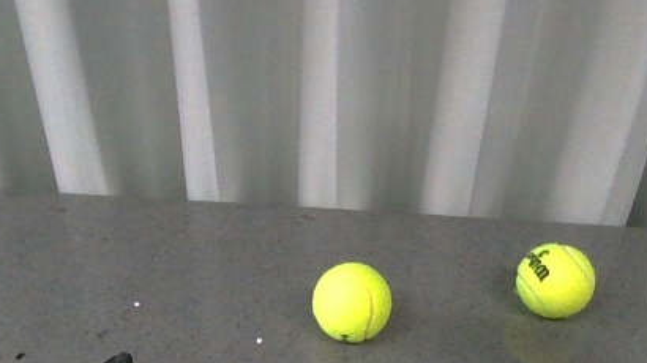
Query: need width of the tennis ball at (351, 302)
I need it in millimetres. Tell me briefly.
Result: Roughly 65 millimetres.
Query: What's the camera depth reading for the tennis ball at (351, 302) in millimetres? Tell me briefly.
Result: 505 millimetres, roughly.
